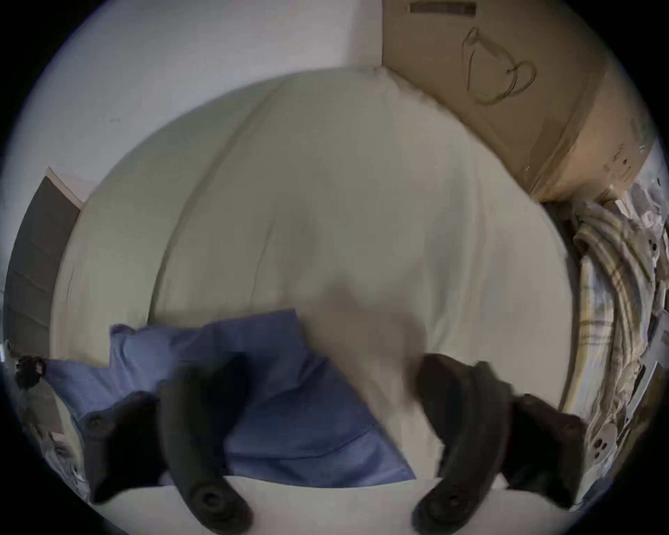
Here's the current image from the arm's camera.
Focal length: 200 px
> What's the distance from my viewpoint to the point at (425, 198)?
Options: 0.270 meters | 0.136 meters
0.136 meters
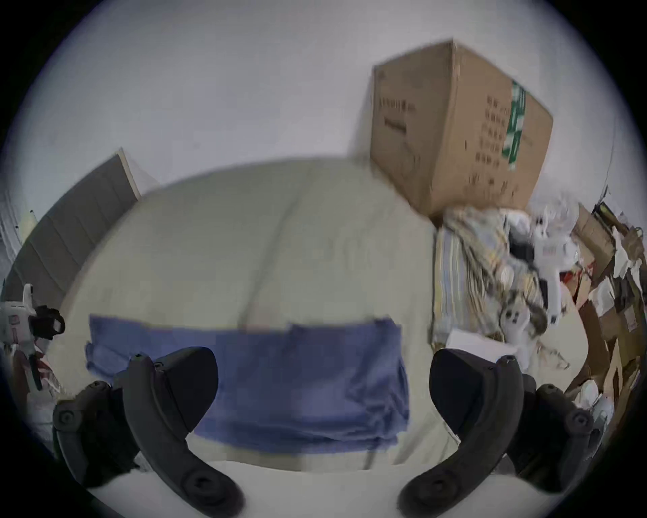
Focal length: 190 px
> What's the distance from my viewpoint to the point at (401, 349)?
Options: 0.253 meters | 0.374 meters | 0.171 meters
0.253 meters
